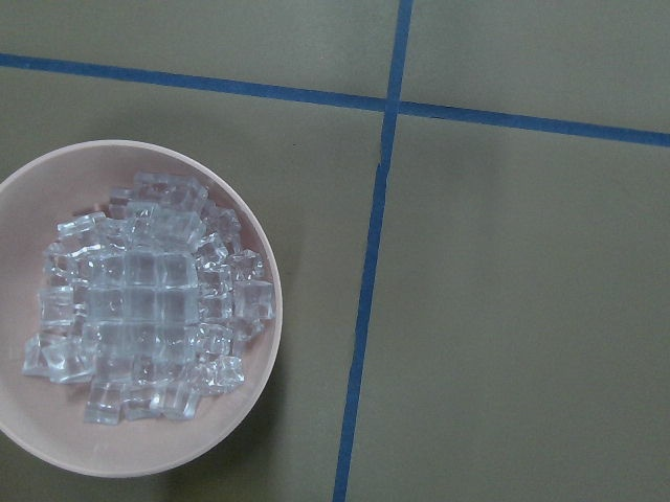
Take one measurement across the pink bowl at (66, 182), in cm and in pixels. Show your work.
Real span ~ 19.7 cm
Edges: (141, 142), (141, 475)
Span in the image = 475 - 142 = 333 px
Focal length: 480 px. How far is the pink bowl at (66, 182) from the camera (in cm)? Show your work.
Distance = focal length * real span / span in the image = 480 * 19.7 / 333 = 28.4 cm
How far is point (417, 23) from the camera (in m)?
0.374
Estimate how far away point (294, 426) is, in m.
0.382
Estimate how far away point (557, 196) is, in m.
0.374
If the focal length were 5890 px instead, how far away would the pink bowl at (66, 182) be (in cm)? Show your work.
Distance = focal length * real span / span in the image = 5890 * 19.7 / 333 = 348.4 cm
